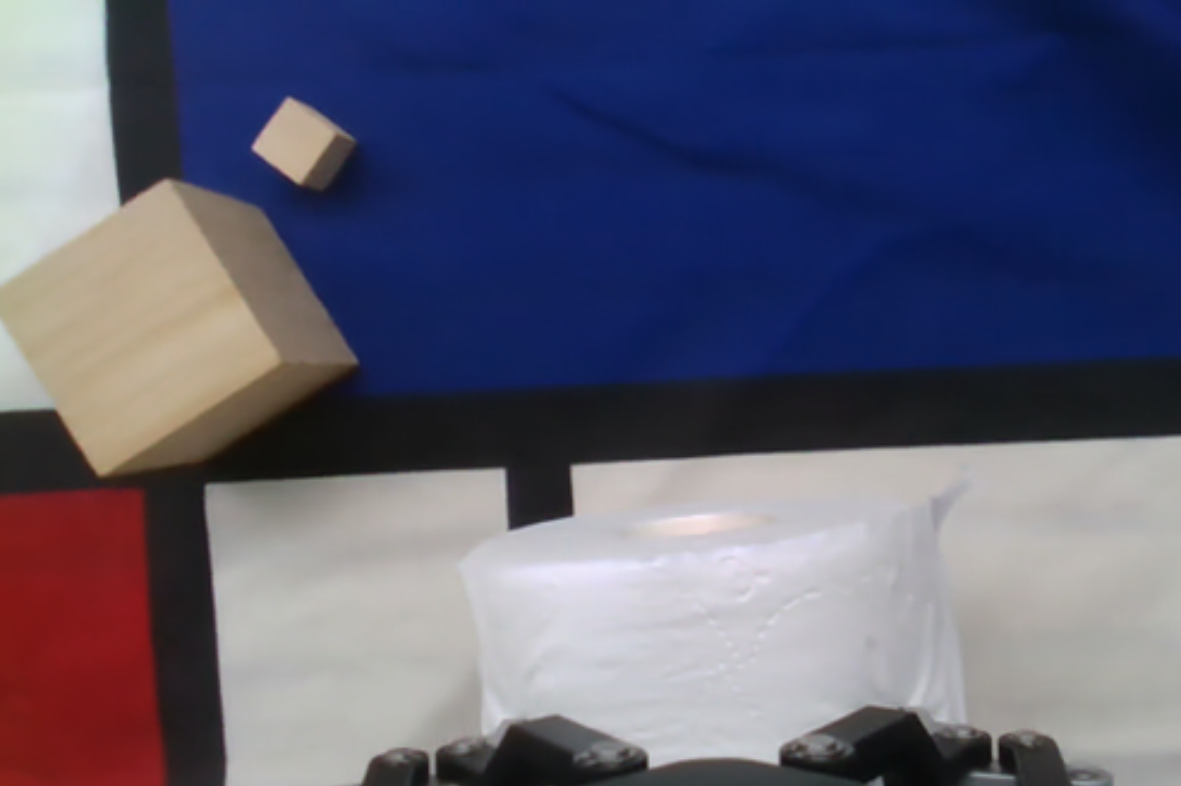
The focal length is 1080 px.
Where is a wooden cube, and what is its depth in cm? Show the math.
Position in the image: (168, 322)
Edges: (55, 399), (288, 256)
Apparent span = √((288 - 55)² + (399 - 256)²) = 273 px
Real span ≈ 7.6 cm
Distance from the camera = focal length · real span / apparent span = 1080 · 7.6 / 273 = 30.1 cm
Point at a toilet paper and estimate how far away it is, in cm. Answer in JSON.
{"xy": [695, 626], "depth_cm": 21.5}
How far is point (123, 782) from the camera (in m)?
0.356
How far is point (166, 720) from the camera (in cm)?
35.5
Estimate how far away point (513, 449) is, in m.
0.351
